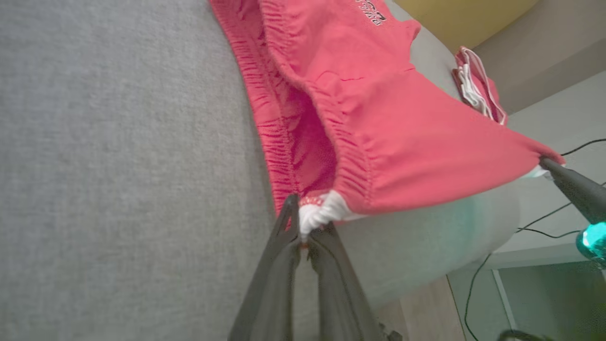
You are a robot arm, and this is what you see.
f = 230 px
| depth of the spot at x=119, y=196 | 10.3 cm. |
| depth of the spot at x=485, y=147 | 20.6 cm. |
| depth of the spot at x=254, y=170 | 14.2 cm. |
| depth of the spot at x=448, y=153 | 17.0 cm. |
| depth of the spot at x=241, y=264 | 13.0 cm. |
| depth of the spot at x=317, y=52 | 18.8 cm. |
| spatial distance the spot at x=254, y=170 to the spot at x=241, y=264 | 5.5 cm. |
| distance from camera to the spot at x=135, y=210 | 10.6 cm. |
